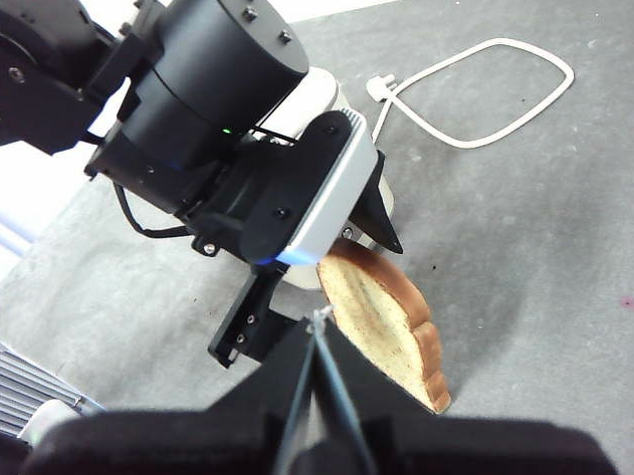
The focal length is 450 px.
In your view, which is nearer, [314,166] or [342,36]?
[314,166]

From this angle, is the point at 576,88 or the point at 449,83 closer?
the point at 576,88

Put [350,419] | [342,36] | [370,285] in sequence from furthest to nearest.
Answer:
[342,36], [370,285], [350,419]

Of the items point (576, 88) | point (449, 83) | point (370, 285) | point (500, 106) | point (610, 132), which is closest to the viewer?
point (370, 285)

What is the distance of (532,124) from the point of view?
1.621ft

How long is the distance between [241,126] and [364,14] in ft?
2.336

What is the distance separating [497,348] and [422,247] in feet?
0.425

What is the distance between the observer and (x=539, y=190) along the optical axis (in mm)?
440

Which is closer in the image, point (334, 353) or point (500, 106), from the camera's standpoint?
point (334, 353)

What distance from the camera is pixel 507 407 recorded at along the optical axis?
0.342m

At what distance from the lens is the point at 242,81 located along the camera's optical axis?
19.8 centimetres

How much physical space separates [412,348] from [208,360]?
283mm

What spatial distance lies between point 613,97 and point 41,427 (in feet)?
2.433

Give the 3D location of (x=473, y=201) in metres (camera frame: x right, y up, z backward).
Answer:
(0.163, 0.038, -0.468)

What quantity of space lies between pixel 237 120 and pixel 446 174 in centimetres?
34.8

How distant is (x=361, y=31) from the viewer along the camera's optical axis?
2.604ft

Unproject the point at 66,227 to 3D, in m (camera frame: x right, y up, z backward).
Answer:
(-0.465, 0.019, -0.853)

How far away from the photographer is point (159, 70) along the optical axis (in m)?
0.197

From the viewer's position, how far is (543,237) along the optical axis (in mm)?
410

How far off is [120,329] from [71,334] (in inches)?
3.81

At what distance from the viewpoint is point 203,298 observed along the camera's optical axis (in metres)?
0.569

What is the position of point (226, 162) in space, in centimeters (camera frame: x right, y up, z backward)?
(-4.7, 3.9, -23.7)

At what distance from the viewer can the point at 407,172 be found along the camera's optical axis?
53.7 cm
